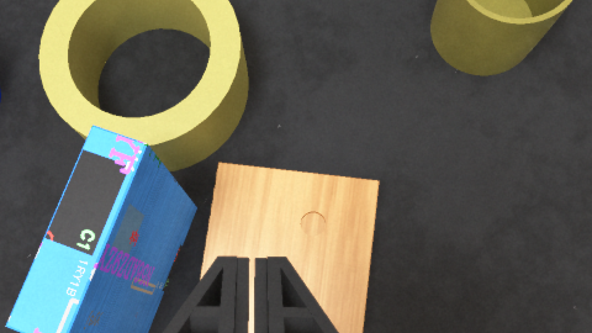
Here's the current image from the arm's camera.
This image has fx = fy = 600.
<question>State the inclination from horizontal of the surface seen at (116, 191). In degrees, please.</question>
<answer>1</answer>
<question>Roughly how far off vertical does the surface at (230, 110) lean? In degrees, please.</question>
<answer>0</answer>
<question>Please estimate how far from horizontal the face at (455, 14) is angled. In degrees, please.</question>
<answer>90</answer>
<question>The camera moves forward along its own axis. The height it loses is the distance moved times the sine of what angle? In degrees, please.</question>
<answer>73</answer>
